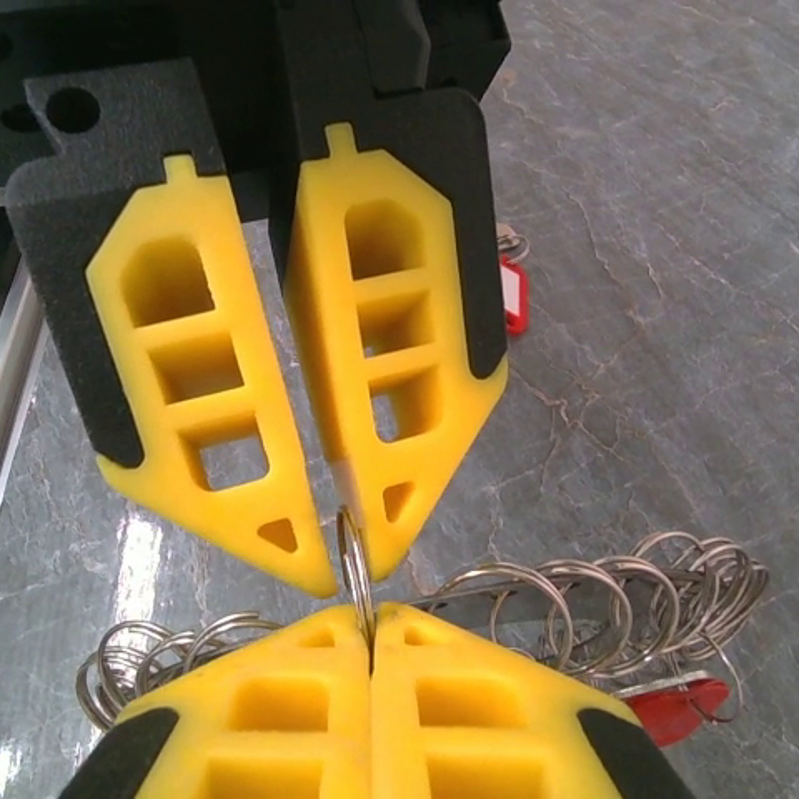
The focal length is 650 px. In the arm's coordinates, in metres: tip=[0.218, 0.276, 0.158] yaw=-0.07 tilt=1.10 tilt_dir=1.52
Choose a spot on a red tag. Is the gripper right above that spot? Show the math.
Red tag: pixel (515, 282)
Where the gripper would land: (391, 772)
Error right in the picture: about 0.064 m
Error up in the picture: about 0.212 m
Picture right, in the arm's axes = (cos(yaw), sin(yaw)) = (cos(-0.07), sin(-0.07)) = (0.998, -0.070)
Picture up, in the arm's axes = (-sin(yaw), cos(yaw)) = (0.070, 0.998)
Move = error right * picture right + error up * picture up = 0.064 * (0.998, -0.070) + 0.212 * (0.070, 0.998) = (0.079, 0.207) m
Target = tip + move = (0.218, 0.276) + (0.079, 0.207) = (0.297, 0.483) m
Length of the move = sqrt(0.079^2 + 0.207^2) = 0.222 m
Lined up (within 0.02 m)? 0.222 >= 0.02, so no
